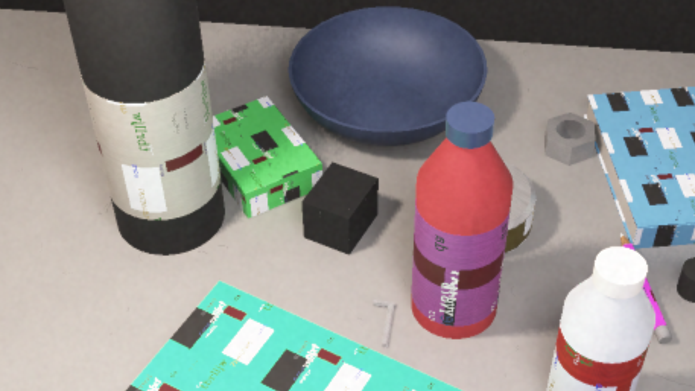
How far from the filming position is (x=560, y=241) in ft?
2.883

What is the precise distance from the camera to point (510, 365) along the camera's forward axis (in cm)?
79.5

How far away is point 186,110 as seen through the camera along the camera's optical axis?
78.7cm

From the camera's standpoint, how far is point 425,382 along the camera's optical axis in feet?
2.532

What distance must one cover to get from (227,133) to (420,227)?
0.241 m

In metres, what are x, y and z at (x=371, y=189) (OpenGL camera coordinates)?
(0.019, 0.005, -0.868)

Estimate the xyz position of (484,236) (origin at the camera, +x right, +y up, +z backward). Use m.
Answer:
(0.090, -0.027, -0.738)

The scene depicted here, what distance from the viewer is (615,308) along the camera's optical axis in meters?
0.671

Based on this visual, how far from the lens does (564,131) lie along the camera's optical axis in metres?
0.957

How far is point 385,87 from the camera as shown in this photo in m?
1.008

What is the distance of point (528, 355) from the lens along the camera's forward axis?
801mm

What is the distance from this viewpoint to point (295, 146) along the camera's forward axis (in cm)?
91.7

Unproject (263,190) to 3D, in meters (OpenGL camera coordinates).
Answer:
(-0.067, 0.004, -0.889)
